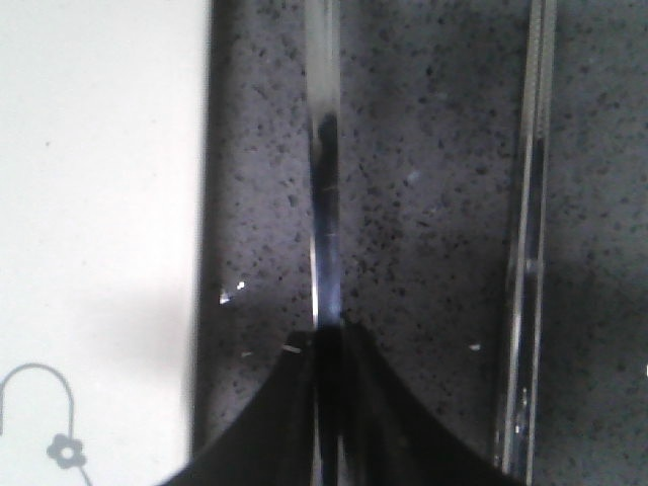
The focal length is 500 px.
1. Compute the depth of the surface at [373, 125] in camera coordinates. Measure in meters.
0.147 m
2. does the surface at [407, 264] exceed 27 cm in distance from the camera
No
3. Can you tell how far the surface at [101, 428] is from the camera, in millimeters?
153 mm
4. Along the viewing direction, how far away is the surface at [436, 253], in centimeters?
14.8 cm
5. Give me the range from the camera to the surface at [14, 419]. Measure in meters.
0.154 m
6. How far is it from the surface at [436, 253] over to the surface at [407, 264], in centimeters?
0.9 cm
